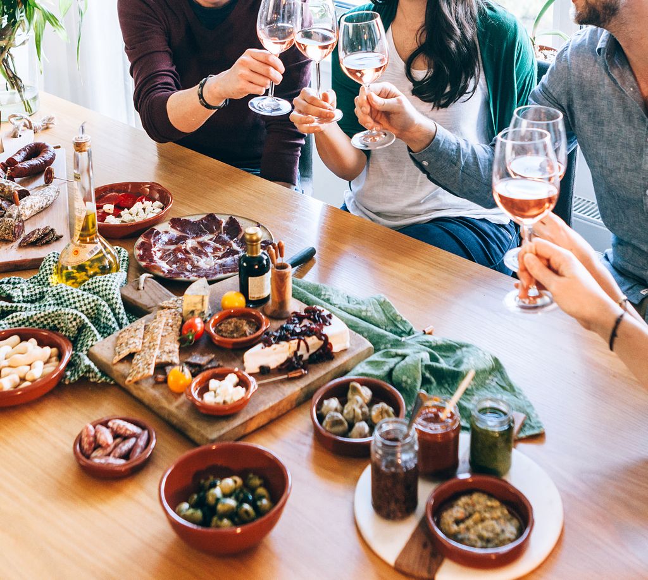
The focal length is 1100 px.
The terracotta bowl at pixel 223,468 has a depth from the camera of 126.2 centimeters.
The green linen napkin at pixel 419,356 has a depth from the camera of 141.5 centimeters.
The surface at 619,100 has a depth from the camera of 174.9 centimeters.
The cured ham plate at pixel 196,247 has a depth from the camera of 173.0 centimeters.
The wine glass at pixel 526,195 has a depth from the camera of 130.0 centimeters.
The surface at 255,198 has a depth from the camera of 192.6 centimeters.
